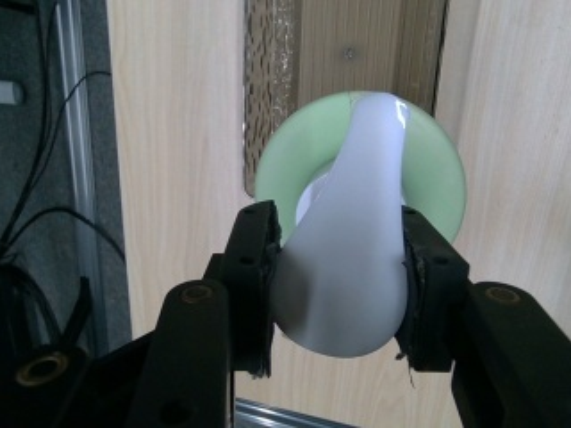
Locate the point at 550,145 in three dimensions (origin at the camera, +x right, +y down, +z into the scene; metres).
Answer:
(0.239, -0.062, 0.343)

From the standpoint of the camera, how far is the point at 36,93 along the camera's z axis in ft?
4.01

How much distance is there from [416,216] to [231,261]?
0.183 feet

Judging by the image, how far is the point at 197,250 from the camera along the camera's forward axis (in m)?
0.47

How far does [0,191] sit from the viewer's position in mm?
1370

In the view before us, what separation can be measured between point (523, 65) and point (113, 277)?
4.424 feet

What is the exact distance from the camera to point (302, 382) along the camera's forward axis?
0.48 m

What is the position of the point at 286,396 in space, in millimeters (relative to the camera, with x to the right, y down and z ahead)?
(1, 237, 498)

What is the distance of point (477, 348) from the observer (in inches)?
2.56

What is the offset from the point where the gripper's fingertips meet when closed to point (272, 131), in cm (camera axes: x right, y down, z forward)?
(-2.6, -9.2, 28.8)

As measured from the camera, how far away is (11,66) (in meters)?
1.22

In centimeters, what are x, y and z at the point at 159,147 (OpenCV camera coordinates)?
(-14.5, -7.7, 44.7)

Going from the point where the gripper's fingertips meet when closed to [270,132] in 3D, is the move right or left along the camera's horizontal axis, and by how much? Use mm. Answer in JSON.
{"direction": "left", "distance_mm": 28}

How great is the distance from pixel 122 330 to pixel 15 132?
2.530 feet

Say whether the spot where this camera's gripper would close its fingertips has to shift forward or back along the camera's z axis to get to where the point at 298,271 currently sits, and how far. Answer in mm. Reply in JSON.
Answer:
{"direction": "back", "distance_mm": 23}

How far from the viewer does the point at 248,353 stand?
8.3 centimetres

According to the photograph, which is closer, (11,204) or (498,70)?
(498,70)

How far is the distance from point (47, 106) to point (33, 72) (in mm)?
108

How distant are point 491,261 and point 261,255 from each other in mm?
372

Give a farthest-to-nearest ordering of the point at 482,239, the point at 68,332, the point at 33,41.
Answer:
the point at 68,332 → the point at 33,41 → the point at 482,239

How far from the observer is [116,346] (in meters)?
1.44

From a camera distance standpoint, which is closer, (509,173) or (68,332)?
(509,173)

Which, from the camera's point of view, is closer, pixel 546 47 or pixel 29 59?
pixel 546 47

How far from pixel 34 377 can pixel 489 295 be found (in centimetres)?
7.6

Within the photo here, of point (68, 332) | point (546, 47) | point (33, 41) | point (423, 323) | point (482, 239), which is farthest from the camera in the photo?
point (68, 332)

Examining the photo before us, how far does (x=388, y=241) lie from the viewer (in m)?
0.09

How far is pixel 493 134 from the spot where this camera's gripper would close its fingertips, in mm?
311
